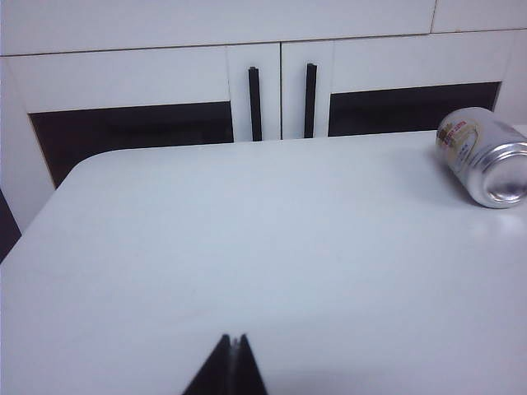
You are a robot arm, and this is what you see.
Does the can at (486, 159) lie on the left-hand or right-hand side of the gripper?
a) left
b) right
b)
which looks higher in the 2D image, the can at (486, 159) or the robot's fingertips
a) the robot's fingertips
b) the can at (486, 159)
b)
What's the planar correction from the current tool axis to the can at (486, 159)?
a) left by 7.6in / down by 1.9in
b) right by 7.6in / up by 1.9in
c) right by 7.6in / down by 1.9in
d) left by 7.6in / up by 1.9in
c)
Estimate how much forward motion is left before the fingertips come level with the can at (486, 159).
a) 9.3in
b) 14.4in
a)
